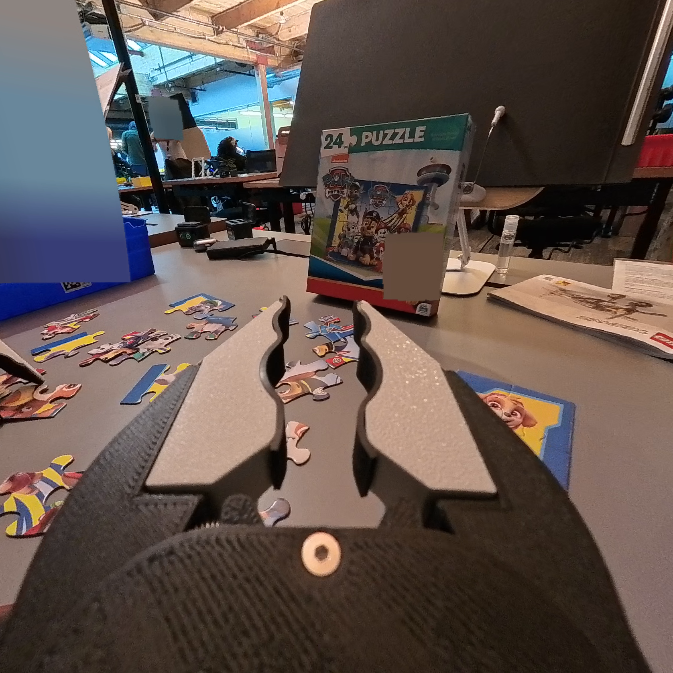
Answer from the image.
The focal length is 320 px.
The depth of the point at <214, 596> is 5 centimetres.
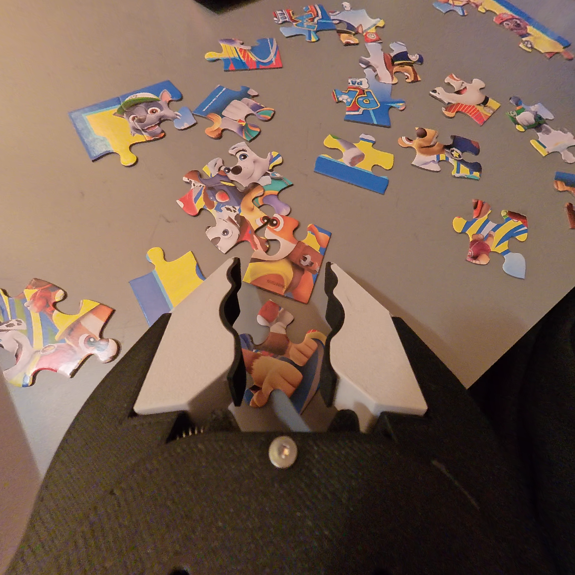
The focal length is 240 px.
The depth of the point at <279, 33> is 25 centimetres.
